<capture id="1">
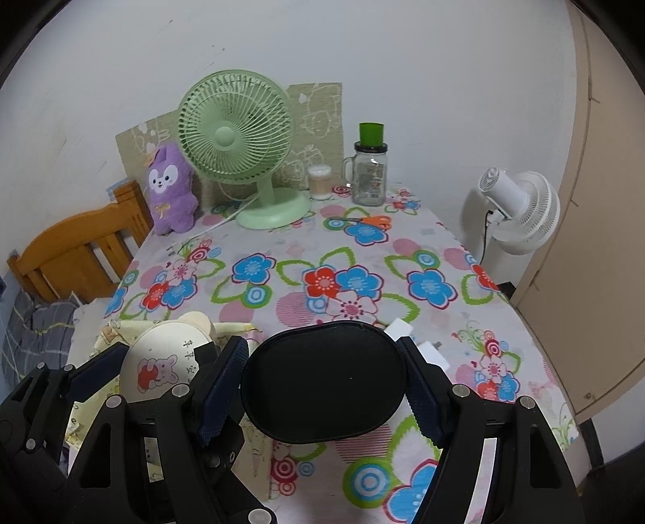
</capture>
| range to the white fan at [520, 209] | 54.2 cm |
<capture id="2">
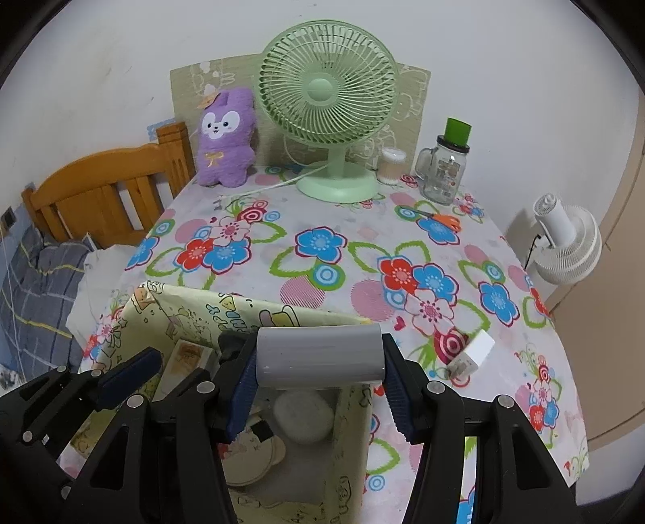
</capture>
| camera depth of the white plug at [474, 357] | 20.7 cm |
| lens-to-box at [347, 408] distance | 15.2 cm |
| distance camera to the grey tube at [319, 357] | 9.8 cm |
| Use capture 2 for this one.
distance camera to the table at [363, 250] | 36.3 cm |
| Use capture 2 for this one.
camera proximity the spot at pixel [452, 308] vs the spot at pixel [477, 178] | the spot at pixel [452, 308] |
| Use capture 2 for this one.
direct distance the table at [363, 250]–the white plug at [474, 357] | 21.7 cm |
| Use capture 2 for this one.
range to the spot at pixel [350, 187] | 45.4 cm |
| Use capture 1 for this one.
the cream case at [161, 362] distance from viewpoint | 11.7 cm |
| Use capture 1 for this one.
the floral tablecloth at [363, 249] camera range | 42.8 cm |
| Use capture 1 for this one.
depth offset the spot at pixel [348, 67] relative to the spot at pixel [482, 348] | 16.6 cm |
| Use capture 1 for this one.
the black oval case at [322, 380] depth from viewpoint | 9.9 cm |
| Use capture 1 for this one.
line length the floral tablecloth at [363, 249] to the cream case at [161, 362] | 36.6 cm |
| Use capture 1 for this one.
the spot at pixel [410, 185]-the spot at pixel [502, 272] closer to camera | the spot at pixel [410, 185] |
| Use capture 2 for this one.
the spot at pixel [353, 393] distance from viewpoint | 14.8 cm |
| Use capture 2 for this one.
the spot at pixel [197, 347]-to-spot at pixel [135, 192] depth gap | 33.0 cm |
